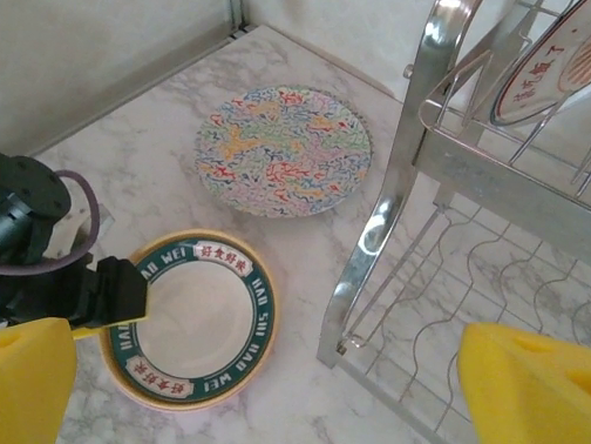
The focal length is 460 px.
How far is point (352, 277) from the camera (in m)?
0.38
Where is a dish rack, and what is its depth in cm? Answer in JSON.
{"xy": [479, 262], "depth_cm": 56.1}
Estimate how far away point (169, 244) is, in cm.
55.5
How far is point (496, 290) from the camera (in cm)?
53.8
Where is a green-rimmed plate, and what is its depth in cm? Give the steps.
Pixel: (205, 335)
Edges: (159, 407), (227, 235)
Apparent size = √((227 − 159)² + (407 − 235)²) = 185 px
Physical size ≈ 19.5 cm
Depth = focal length × physical size / apparent size = 460 × 19.5 / 185 = 48.5 cm
